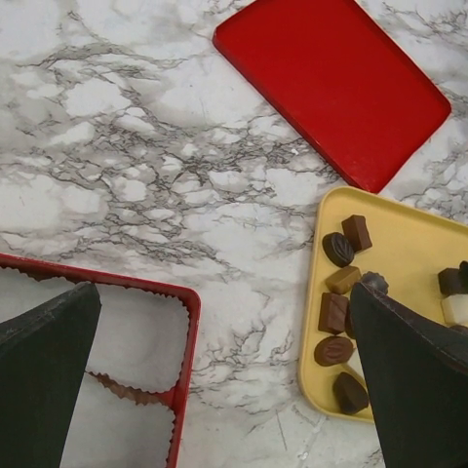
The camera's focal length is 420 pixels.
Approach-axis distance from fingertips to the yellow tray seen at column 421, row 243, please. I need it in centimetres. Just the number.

20.5

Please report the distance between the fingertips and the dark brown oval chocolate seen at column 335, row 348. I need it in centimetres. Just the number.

25.0

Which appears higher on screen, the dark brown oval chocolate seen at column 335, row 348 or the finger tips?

the finger tips

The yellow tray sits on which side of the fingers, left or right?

right

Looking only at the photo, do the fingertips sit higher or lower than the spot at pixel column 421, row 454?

higher

